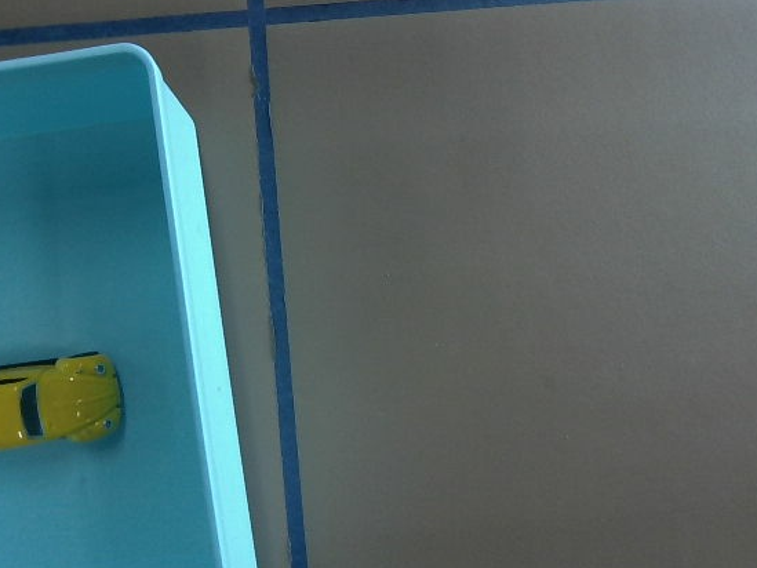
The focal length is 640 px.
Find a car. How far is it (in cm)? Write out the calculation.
Pixel: (17, 406)
Edge pixels: (19, 363), (30, 444)
Apparent span = sqrt((30 - 19)**2 + (444 - 363)**2) = 82 px
Actual span ~ 4.9 cm
Distance = focal length * actual span / apparent span = 640 * 4.9 / 82 = 38.2 cm
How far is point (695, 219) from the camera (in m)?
0.392
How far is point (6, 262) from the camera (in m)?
0.388
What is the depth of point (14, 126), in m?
0.370
